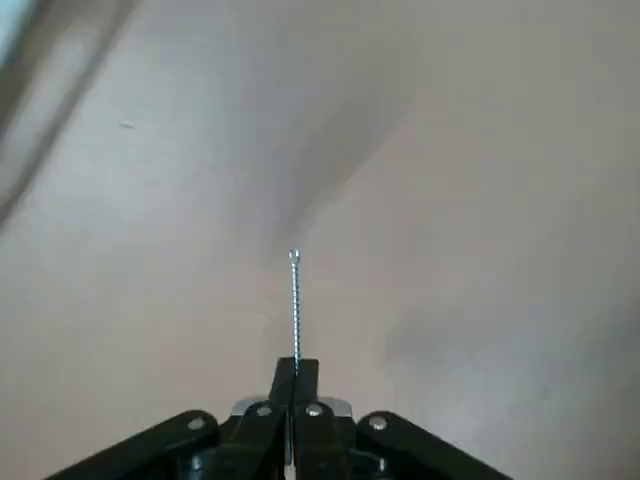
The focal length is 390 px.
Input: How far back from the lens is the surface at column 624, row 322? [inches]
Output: 7.2 inches.
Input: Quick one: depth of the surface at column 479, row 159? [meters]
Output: 0.180 meters.
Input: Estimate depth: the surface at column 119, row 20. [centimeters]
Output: 19.3 centimeters.
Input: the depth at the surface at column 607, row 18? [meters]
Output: 0.161 meters.
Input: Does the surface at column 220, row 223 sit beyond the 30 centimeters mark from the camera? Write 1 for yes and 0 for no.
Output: 0
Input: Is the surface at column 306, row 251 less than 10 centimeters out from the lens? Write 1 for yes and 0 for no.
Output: 0
